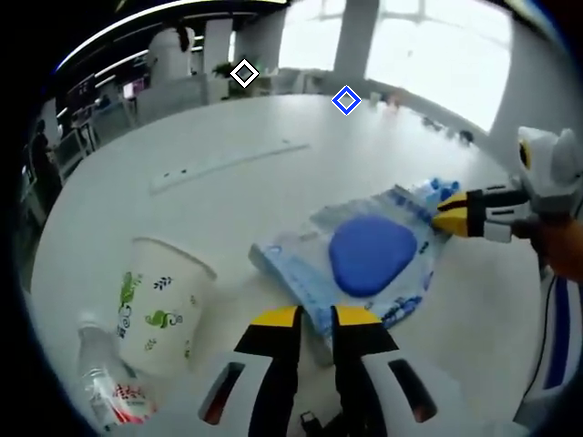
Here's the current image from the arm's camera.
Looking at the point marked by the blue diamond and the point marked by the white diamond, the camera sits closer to the point marked by the blue diamond.
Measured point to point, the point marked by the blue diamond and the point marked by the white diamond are 253.5 centimeters apart.
